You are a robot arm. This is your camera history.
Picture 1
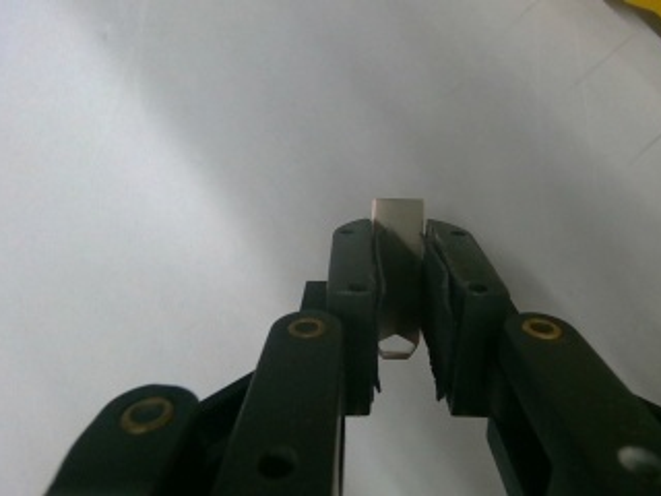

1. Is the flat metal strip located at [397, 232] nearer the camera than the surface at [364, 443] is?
Yes
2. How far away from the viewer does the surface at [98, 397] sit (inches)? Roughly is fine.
6
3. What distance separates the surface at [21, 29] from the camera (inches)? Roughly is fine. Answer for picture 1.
7
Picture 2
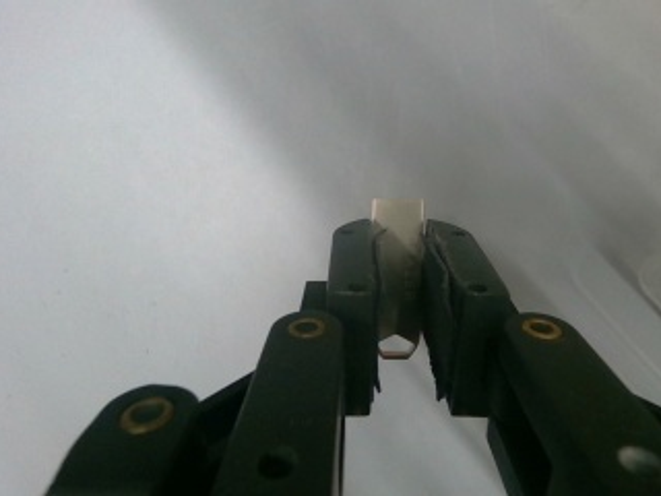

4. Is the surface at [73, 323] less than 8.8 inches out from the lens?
Yes
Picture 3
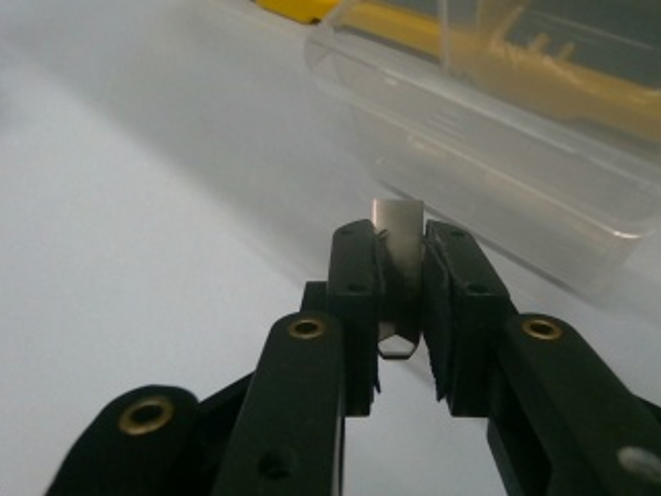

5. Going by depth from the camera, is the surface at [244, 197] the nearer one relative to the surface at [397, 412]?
No
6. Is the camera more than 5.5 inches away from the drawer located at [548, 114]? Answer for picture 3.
Yes
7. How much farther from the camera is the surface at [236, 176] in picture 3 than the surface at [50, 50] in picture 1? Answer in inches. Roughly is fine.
4
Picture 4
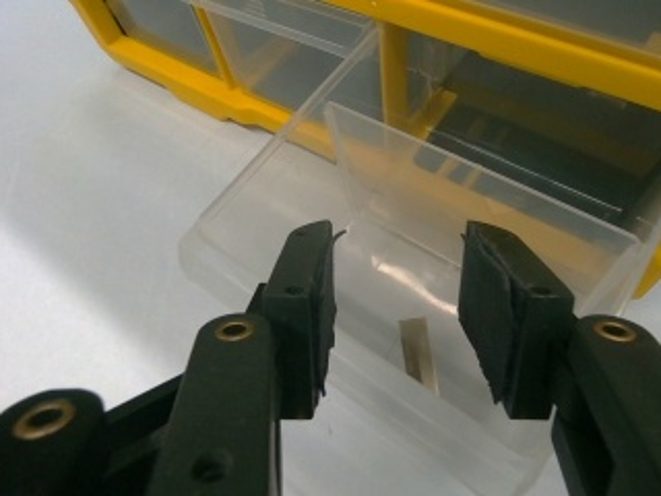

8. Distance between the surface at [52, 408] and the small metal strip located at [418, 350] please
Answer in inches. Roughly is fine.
7
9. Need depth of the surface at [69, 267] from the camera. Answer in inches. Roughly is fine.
11
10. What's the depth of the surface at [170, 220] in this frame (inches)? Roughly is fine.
11
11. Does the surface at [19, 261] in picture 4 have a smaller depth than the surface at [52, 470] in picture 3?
No
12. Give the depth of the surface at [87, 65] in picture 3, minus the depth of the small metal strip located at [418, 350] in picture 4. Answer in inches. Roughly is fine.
5
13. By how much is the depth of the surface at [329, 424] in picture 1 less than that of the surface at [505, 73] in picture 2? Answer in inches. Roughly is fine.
4
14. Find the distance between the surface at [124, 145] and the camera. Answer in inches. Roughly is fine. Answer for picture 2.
6
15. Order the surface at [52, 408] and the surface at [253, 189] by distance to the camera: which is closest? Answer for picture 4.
surface at [52, 408]
